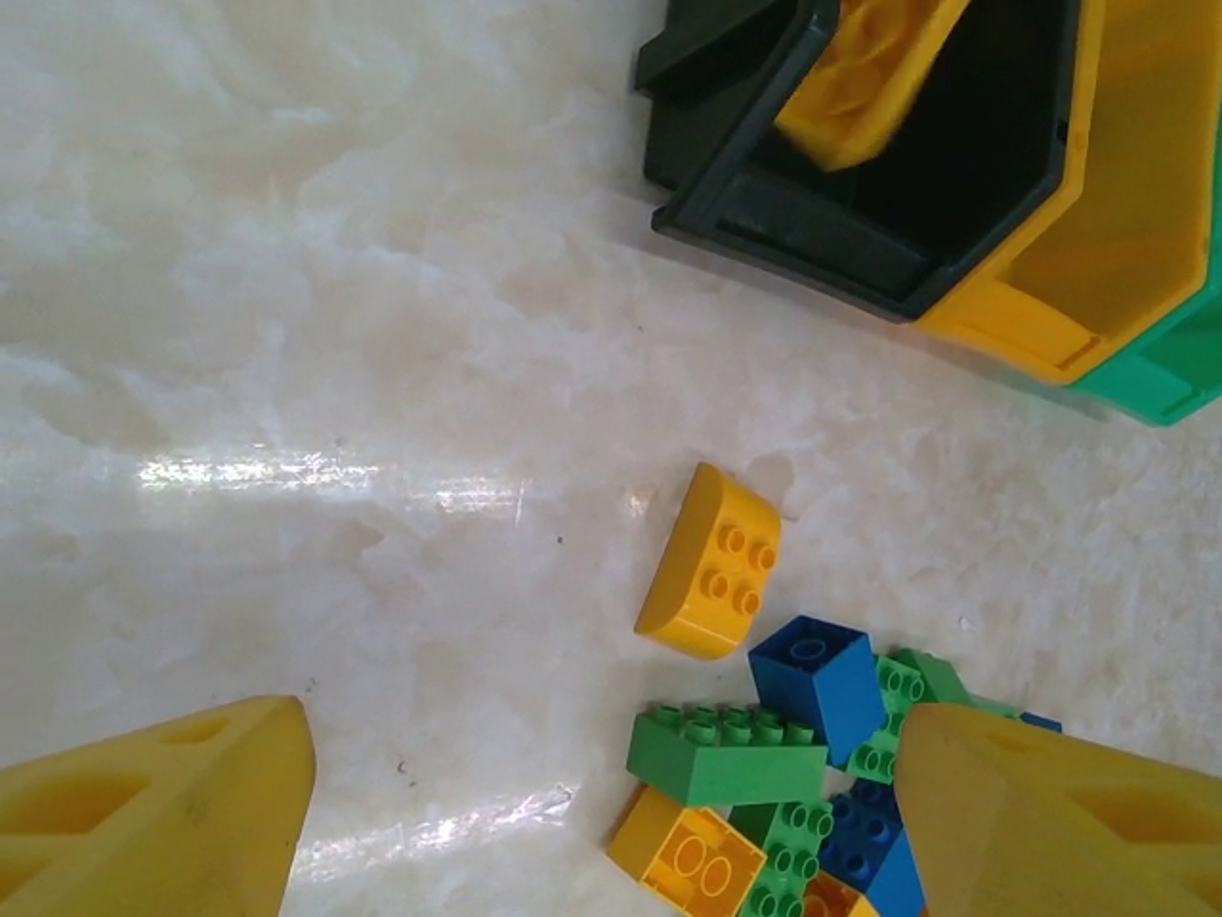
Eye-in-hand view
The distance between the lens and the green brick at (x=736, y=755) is 9.4 inches.
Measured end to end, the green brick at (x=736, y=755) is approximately 2.8 inches.
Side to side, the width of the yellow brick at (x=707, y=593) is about 1.4 inches.
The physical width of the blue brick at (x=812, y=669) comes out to 2.0 inches.
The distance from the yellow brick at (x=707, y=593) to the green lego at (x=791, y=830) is 4.1 inches.
